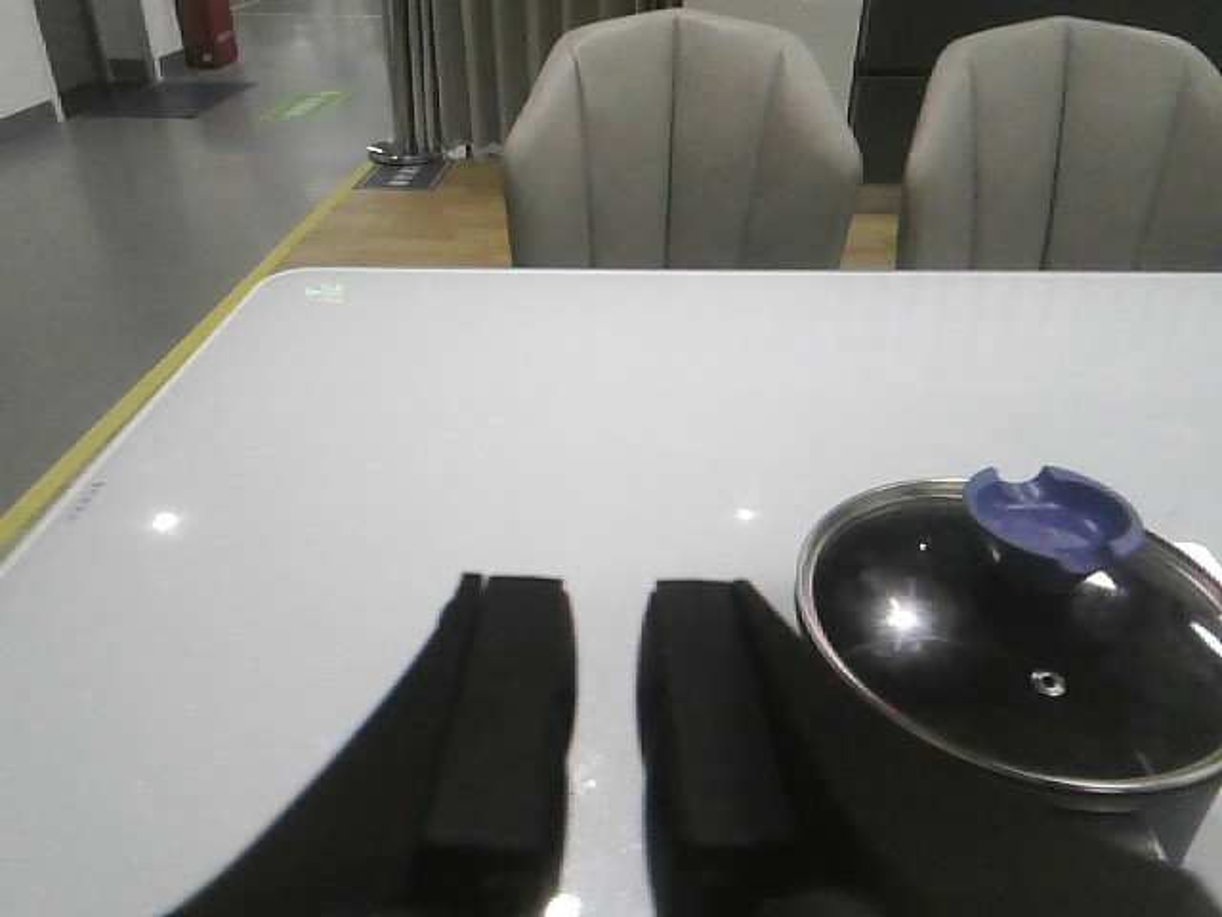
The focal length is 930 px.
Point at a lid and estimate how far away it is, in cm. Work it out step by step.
Position in the image: (1041, 640)
Edge pixels: (1009, 484), (1009, 772)
Span in the image = 772 - 484 = 288 px
Physical span ≈ 10.9 cm
Distance = focal length · physical span / span in the image = 930 · 10.9 / 288 = 35.2 cm
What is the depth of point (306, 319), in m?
0.806
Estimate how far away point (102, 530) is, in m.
0.552
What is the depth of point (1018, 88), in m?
1.270
